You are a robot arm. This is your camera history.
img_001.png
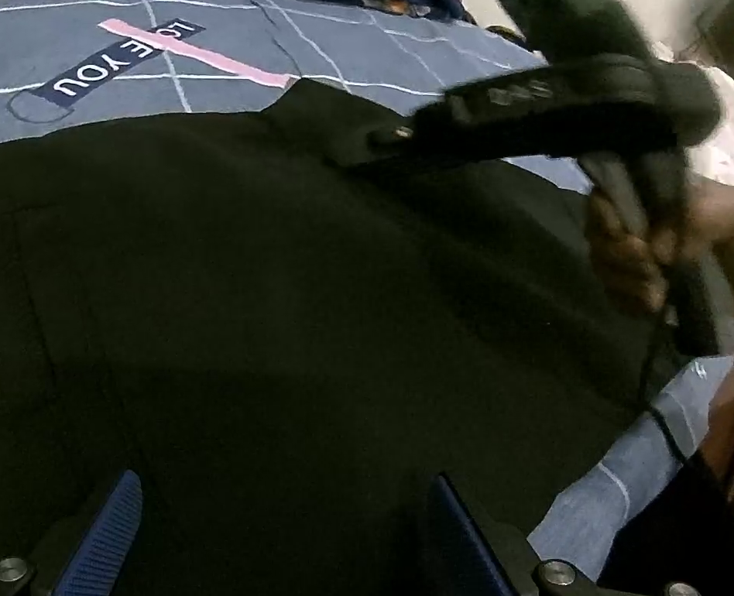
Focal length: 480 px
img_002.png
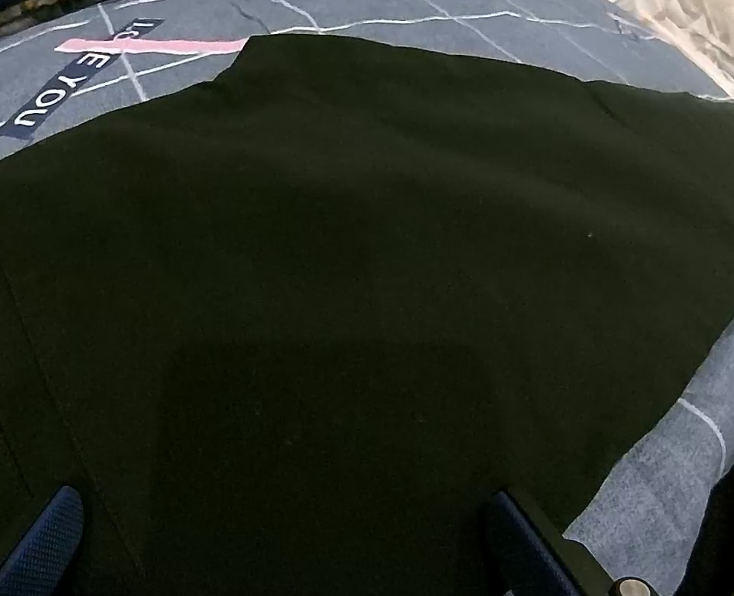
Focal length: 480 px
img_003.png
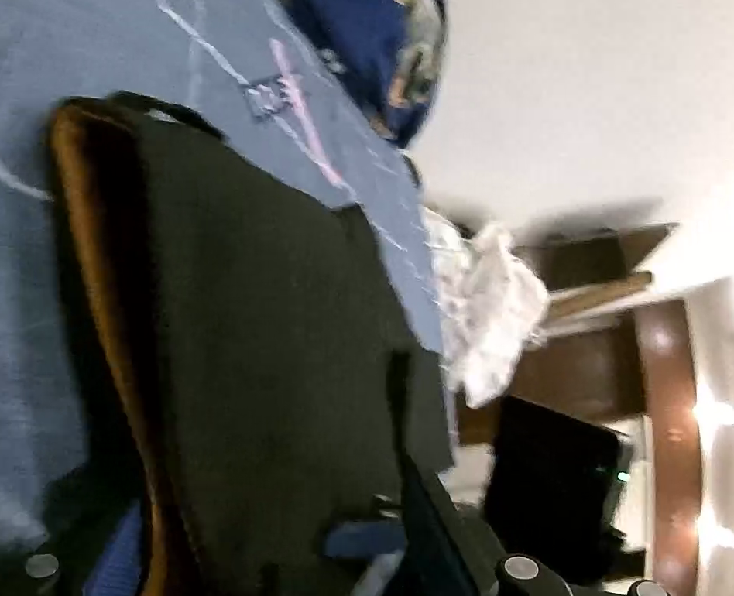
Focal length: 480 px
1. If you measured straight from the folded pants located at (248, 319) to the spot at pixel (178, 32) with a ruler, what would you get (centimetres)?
~14.8 centimeters
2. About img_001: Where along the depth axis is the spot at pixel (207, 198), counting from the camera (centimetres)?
16.2 centimeters from the camera.
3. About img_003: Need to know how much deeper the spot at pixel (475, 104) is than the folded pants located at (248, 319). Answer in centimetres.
The spot at pixel (475, 104) sits 77.3 centimeters further back.
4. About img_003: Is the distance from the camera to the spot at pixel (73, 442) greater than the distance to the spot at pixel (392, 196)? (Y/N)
N
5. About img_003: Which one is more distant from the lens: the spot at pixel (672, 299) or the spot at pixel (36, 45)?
Probably the spot at pixel (672, 299).
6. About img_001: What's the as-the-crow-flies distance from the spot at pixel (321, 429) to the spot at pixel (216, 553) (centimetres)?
I get 4.7 centimeters.
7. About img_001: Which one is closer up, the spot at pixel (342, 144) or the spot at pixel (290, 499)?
Should be the spot at pixel (290, 499).
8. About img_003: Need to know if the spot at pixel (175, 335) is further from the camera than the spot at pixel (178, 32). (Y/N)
N
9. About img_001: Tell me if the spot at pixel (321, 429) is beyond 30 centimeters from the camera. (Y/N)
N
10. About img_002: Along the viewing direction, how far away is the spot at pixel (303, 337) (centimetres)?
12.8 centimeters or so.
